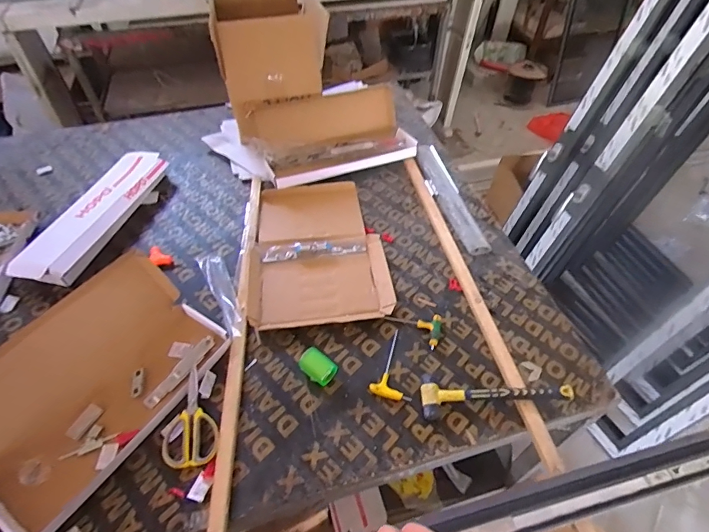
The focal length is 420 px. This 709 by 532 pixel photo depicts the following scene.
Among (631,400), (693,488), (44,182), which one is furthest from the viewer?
(631,400)

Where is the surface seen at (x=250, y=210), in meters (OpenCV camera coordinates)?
(-0.262, -0.141, 1.058)

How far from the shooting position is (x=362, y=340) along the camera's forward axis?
84.1cm

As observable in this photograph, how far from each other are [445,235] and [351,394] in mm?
460

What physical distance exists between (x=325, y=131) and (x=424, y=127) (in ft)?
1.034

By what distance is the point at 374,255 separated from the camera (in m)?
0.974

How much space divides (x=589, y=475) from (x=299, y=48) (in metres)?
1.129

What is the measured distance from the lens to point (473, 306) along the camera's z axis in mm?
873

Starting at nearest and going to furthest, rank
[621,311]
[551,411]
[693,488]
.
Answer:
[551,411] < [693,488] < [621,311]

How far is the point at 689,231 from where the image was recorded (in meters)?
2.285

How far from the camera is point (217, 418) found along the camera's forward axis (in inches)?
29.53

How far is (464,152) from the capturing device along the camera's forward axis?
8.657 feet

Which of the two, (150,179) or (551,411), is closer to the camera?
(551,411)

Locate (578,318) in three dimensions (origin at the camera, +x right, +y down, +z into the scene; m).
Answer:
(1.015, 0.239, 1.896)

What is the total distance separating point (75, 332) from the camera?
0.755 m

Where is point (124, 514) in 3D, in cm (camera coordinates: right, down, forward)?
(-36.0, 38.8, 65.3)

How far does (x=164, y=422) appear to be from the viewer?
73.8cm

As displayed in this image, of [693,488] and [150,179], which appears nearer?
[150,179]

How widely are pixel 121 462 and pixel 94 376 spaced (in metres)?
0.177

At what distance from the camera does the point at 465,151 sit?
8.663 ft

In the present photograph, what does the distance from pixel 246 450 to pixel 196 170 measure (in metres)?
0.848

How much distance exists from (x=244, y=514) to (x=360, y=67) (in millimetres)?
2176

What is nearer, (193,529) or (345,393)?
(193,529)
